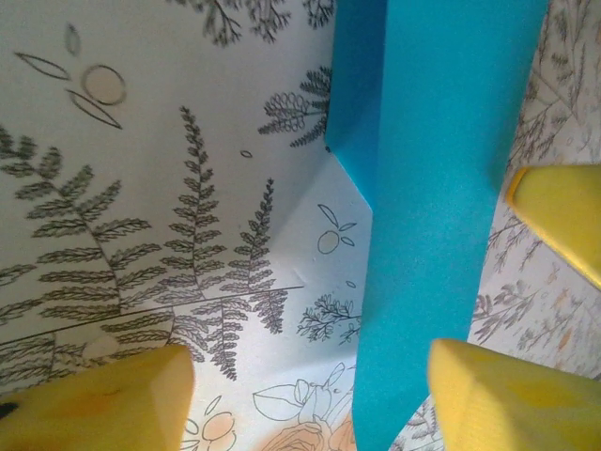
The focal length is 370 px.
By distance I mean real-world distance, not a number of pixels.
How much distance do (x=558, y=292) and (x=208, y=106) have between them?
0.940ft

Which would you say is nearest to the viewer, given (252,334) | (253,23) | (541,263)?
(253,23)

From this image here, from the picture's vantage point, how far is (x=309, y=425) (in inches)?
5.50

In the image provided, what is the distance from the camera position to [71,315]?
3.12 inches

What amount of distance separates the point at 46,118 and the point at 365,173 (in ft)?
0.259

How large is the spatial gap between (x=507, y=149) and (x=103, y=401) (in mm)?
145

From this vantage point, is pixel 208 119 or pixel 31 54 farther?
pixel 208 119

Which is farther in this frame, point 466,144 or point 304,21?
point 466,144

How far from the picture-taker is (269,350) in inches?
4.57

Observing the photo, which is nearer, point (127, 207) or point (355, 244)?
point (127, 207)

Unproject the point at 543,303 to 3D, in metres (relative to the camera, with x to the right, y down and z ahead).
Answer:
(0.167, 0.054, 0.252)

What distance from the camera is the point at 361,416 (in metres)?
0.149

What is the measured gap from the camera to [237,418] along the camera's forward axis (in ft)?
0.382

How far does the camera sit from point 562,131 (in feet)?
0.629

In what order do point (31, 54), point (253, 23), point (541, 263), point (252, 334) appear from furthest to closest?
point (541, 263)
point (252, 334)
point (253, 23)
point (31, 54)

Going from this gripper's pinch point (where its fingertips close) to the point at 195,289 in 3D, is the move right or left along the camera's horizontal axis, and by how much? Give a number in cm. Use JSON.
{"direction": "left", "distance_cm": 3.0}

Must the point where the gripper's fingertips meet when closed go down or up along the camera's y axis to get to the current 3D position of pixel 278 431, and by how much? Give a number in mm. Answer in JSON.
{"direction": "down", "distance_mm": 39}

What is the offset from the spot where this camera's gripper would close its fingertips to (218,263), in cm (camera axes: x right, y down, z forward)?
(-2.4, -2.4, 0.3)

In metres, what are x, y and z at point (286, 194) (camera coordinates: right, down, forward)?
(-0.005, -0.009, 0.102)

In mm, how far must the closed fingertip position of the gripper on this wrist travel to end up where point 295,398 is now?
46

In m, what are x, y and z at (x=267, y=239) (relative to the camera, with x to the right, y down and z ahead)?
(-0.010, 0.004, 0.103)

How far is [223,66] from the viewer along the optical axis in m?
0.082

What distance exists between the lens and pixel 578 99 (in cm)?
19.1

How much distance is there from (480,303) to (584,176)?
10.6 cm

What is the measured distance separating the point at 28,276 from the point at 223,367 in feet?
0.186

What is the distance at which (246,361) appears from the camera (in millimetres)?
112

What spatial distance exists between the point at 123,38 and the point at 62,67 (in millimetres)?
12
